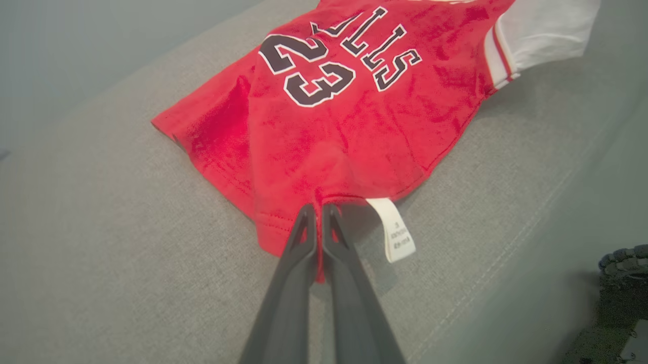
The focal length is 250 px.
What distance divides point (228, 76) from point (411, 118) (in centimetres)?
19.3

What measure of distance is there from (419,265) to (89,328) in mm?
253

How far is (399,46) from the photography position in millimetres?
268

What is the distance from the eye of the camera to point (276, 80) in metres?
0.239

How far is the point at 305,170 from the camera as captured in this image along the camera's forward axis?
170 mm

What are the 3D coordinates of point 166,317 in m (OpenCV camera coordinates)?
(-0.112, 0.102, 0.179)

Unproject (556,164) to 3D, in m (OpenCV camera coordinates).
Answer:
(0.217, -0.013, 0.226)

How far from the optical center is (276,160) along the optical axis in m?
0.182

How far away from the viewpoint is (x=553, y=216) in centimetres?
21.0

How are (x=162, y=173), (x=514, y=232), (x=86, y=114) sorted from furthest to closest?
(x=86, y=114), (x=162, y=173), (x=514, y=232)

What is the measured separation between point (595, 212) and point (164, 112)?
0.423 metres

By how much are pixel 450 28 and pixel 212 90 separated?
0.263 metres

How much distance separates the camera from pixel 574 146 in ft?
0.765

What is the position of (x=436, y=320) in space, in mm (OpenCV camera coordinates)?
(84, 104, 181)

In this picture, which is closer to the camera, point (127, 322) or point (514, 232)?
point (127, 322)

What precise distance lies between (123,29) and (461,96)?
66.1cm

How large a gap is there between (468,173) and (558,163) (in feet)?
0.310

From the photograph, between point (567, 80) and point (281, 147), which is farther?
point (567, 80)

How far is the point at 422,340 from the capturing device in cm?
17.7

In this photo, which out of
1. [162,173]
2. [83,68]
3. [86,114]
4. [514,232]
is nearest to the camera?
[514,232]

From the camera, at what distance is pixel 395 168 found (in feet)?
0.678

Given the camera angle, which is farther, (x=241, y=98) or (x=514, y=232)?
(x=241, y=98)

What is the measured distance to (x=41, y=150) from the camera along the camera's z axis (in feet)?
0.913
